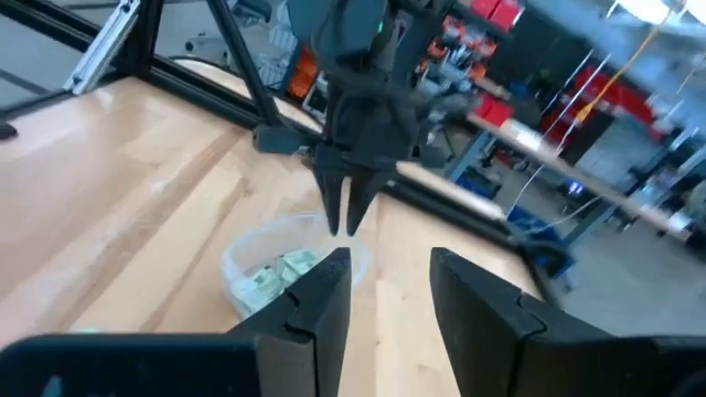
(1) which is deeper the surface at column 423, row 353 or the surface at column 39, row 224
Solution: the surface at column 423, row 353
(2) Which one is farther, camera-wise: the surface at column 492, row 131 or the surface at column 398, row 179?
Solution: the surface at column 492, row 131
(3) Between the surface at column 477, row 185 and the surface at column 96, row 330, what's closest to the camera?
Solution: the surface at column 96, row 330
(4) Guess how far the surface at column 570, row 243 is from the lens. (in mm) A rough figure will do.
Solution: around 2808 millimeters
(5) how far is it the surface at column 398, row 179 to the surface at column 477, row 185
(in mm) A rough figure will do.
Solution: around 2732 millimeters
